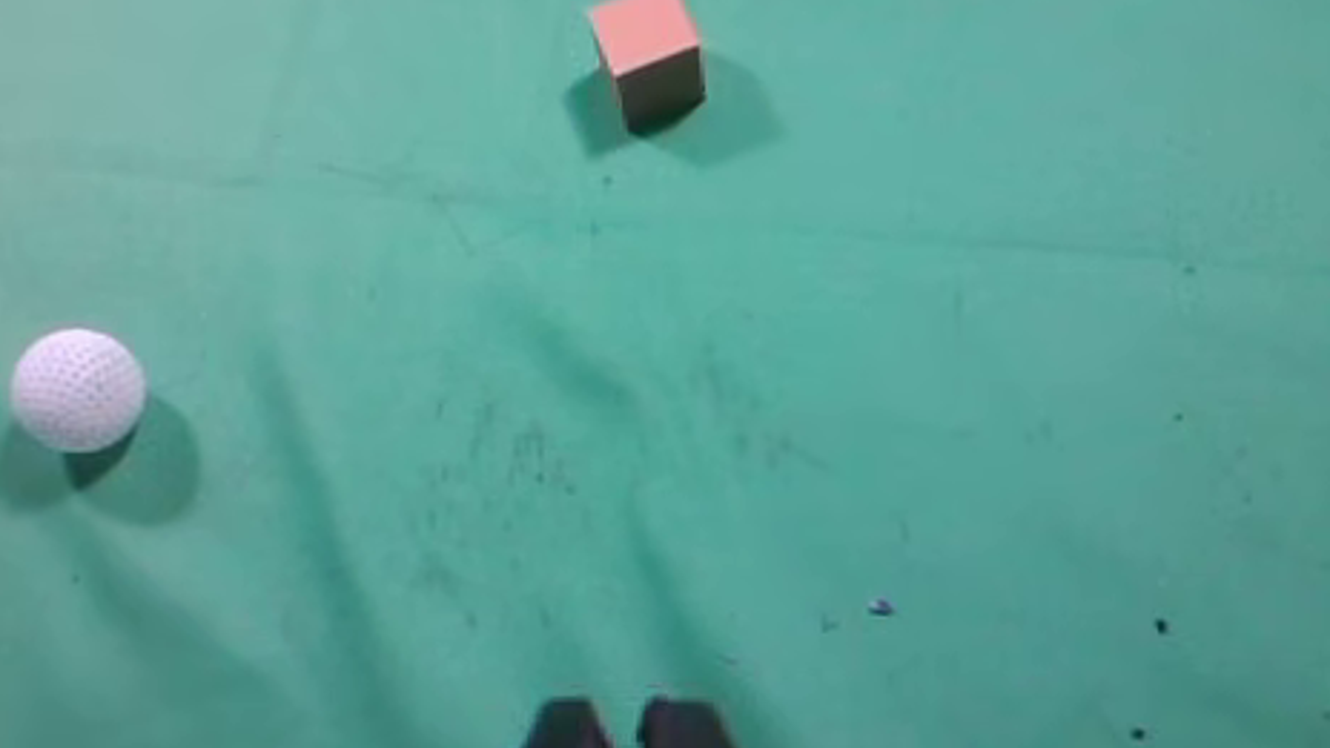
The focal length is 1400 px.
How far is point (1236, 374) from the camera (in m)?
0.415
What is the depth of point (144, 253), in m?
0.498
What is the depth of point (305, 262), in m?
0.484
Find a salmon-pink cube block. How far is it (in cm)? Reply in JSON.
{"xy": [643, 27], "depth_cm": 47.4}
